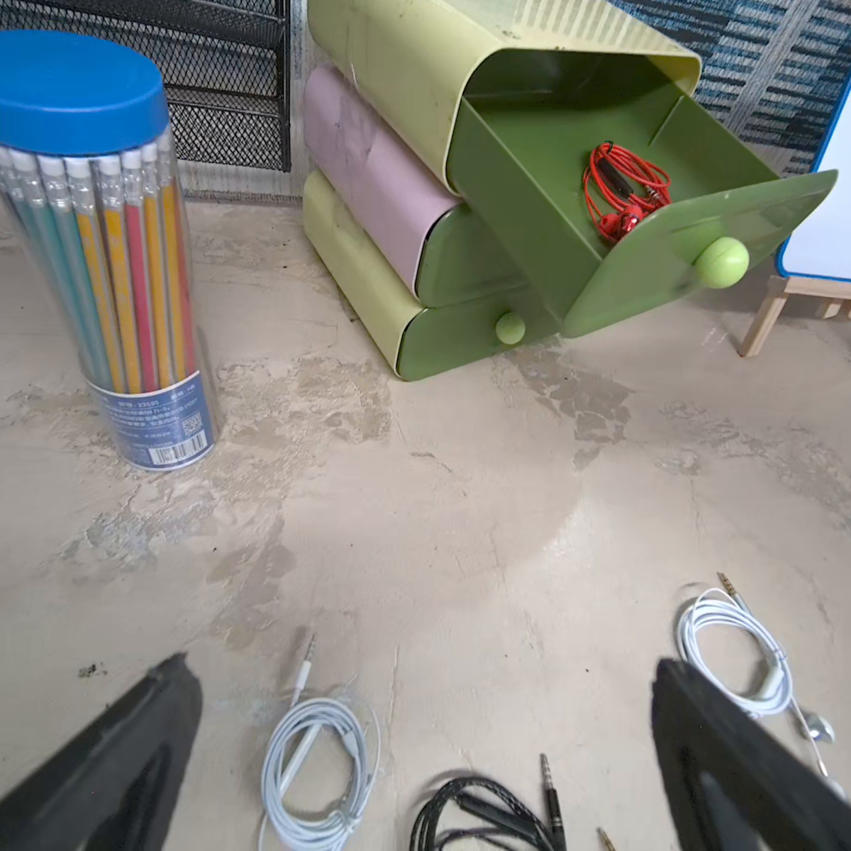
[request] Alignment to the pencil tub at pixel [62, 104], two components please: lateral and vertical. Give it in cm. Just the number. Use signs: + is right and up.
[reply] (-12.2, 10.3)
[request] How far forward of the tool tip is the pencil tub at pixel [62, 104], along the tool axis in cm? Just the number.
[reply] 12.2
